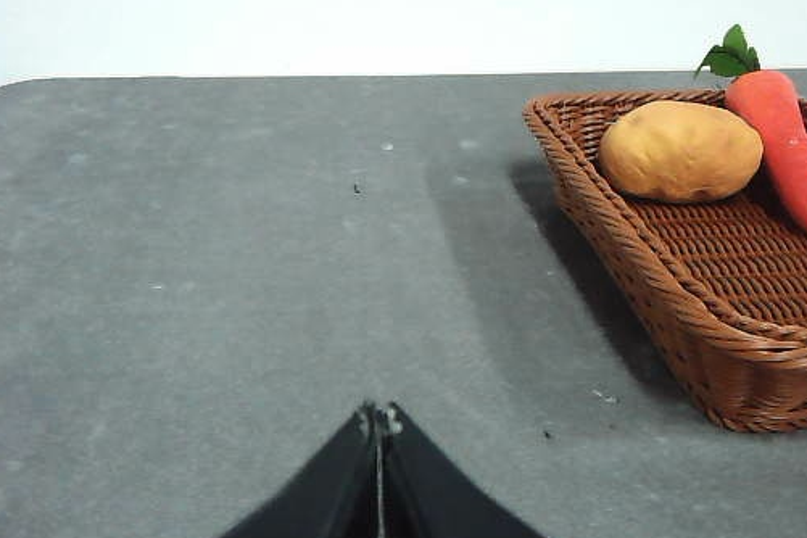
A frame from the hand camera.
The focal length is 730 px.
Input: What's the overall length of the yellow-orange oval fruit in cm? A rough figure will do. Write numbers in words.
Output: Nine centimetres.
Input: Teleop here, how wide is the yellow-orange oval fruit so I can set the jaws in cm? A rough figure will do. Write numbers in words.
Output: Six centimetres.
Input: Estimate, in the real 3D scene, the distance from the yellow-orange oval fruit @ (x=669, y=150) to the red-orange carrot @ (x=762, y=94). (in cm) A rough figure will do. Write numbers in words.
Output: Eight centimetres.
Input: Tell which is farther away: the wicker basket or the yellow-orange oval fruit.
Output: The yellow-orange oval fruit.
